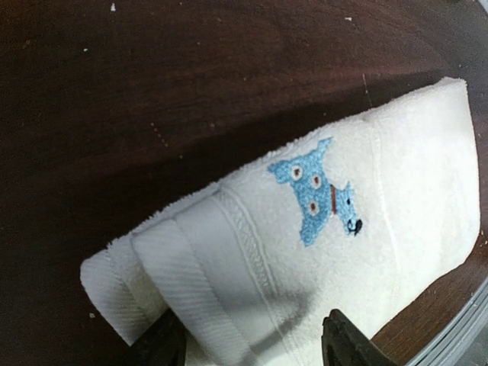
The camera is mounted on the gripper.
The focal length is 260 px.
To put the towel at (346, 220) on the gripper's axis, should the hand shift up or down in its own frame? up
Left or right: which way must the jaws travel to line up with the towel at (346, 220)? right
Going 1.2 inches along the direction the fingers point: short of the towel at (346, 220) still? no
